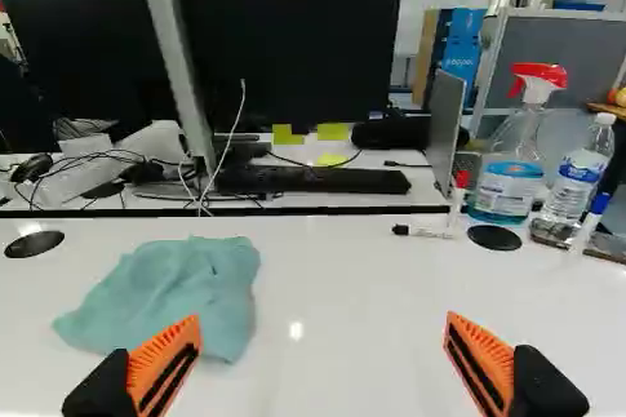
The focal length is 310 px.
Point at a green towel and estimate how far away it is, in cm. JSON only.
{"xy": [172, 293], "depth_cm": 39.2}
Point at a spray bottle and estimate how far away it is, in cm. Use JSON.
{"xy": [510, 152], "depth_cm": 52.8}
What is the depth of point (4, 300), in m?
0.422
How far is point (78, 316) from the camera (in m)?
0.384
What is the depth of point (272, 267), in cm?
49.0
